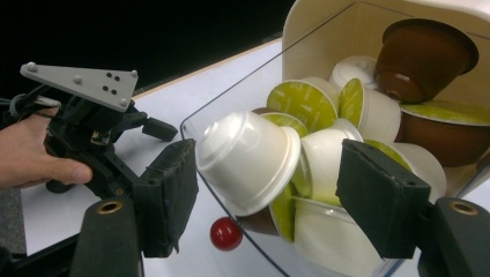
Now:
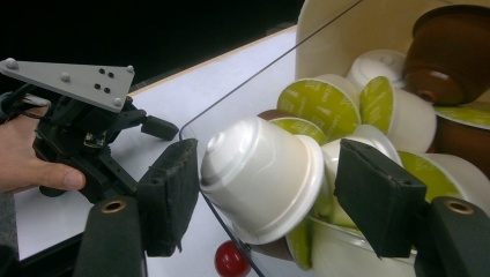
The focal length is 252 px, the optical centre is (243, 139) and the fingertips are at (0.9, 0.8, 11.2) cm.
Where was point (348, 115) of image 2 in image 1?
[327, 112]
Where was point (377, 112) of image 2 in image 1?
[351, 109]
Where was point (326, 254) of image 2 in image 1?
[305, 227]
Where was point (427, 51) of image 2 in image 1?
[392, 57]
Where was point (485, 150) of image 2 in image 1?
[440, 139]
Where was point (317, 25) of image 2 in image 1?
[301, 34]
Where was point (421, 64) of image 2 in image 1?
[388, 67]
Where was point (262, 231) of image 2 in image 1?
[249, 203]
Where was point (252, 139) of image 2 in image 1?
[240, 127]
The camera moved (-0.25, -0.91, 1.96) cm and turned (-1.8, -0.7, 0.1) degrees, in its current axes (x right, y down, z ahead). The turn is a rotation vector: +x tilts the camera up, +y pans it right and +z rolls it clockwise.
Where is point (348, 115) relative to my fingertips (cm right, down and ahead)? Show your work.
Same point in image 1: (327, 112)
Lens distortion: small
With the camera's turn undone = (327, 112) rotated by (1.8, 0.7, -0.1) degrees = (331, 104)
Shift in x = 331 − 348 = -17 px
Pixels from centre = 331 − 243 = 88 px
Depth = (focal length × move right − pixels from centre × move ahead) ÷ shift = (252 × (-0.25) − 88 × 1.96) ÷ (-17) = (-63 − 172.48) ÷ (-17) = -235.48 ÷ (-17) = 13.9 cm
Right of the camera = (x − centre x) × depth ÷ focal length = (348 − 243) × 13.9 ÷ 252 = 5.8 cm
Down from the camera = (y − centre y) × depth ÷ focal length = (115 − 139) × 13.9 ÷ 252 = -1.3 cm
From the fingertips = (right, down, depth) − fingertips = (5.8, -1.3, 13.9) − (0.9, 0.8, 11.2) = (4.9, -2.1, 2.7) cm
Would closing now pinch that exact spot? no
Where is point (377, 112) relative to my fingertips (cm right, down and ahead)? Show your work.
Same point in image 1: (351, 109)
Lens distortion: small
With the camera's turn undone = (351, 109) rotated by (1.8, 0.7, -0.1) degrees = (355, 101)
Shift in x = 355 − 377 = -22 px
Pixels from centre = 355 − 243 = 112 px
Depth = (focal length × move right − pixels from centre × move ahead) ÷ shift = (252 × (-0.25) − 112 × 1.96) ÷ (-22) = (-63 − 219.52) ÷ (-22) = -282.52 ÷ (-22) = 12.8 cm
Right of the camera = (x − centre x) × depth ÷ focal length = (377 − 243) × 12.8 ÷ 252 = 6.8 cm
Down from the camera = (y − centre y) × depth ÷ focal length = (112 − 139) × 12.8 ÷ 252 = -1.4 cm
From the fingertips = (right, down, depth) − fingertips = (6.8, -1.4, 12.8) − (0.9, 0.8, 11.2) = (5.9, -2.2, 1.6) cm
Would closing now pinch that exact spot? no
